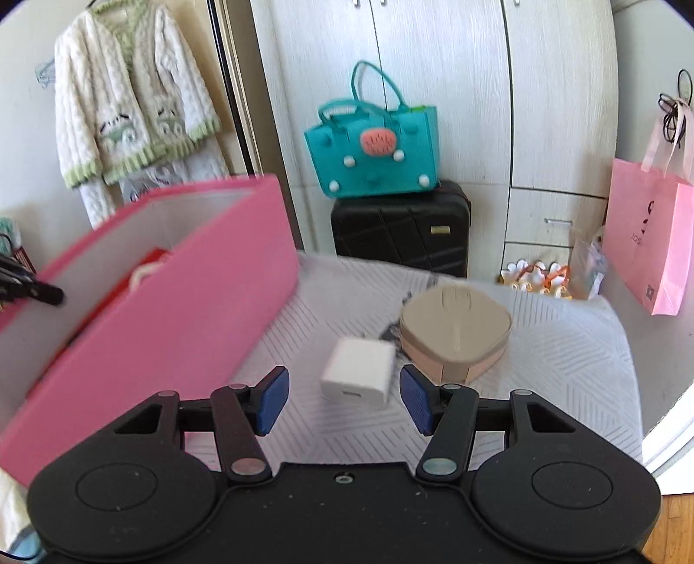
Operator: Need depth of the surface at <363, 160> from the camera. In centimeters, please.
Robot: 73.2 centimeters
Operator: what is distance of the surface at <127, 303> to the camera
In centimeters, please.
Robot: 14.4 centimeters
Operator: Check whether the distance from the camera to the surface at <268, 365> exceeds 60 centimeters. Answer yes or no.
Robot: no
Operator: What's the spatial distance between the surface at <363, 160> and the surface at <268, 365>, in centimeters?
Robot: 63.4 centimeters
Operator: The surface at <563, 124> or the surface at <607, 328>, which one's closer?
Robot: the surface at <607, 328>
